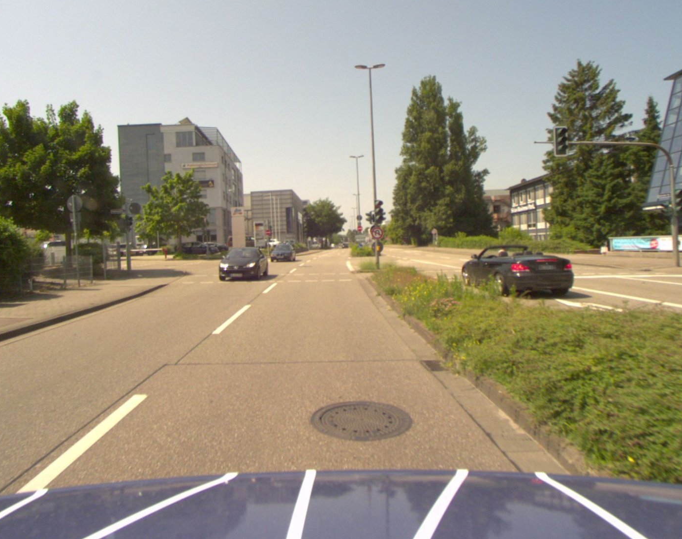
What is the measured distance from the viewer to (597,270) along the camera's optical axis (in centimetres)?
2231

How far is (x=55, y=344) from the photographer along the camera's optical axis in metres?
7.59

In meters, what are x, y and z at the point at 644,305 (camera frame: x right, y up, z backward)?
(7.04, -0.81, -11.10)

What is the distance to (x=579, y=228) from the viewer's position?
42.9 meters

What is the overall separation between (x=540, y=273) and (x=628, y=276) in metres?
9.90

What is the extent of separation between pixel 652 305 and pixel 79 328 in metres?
12.8

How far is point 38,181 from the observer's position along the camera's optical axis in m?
18.3

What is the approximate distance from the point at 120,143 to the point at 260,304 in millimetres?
65425

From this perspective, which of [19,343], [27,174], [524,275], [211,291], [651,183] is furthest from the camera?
[651,183]

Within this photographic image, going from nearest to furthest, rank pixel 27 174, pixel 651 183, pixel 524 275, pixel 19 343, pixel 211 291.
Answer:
pixel 19 343 < pixel 524 275 < pixel 211 291 < pixel 27 174 < pixel 651 183

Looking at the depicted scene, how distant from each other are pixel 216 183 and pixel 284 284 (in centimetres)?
5463

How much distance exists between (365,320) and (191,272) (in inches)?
674

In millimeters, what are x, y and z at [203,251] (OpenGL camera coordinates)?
(-14390, 1854, -45404)

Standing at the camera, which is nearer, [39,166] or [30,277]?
[30,277]

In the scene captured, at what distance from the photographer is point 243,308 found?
1154 centimetres

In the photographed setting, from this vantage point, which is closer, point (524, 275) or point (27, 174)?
point (524, 275)

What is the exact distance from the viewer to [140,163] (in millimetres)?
66157

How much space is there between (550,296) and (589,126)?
3480 cm

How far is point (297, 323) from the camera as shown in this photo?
9.34 meters

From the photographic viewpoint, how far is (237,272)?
17836 mm

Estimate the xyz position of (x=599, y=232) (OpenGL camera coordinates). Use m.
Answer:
(20.40, 3.03, -37.28)

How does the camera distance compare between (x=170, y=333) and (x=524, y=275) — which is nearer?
(x=170, y=333)

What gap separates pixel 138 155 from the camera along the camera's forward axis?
217 ft
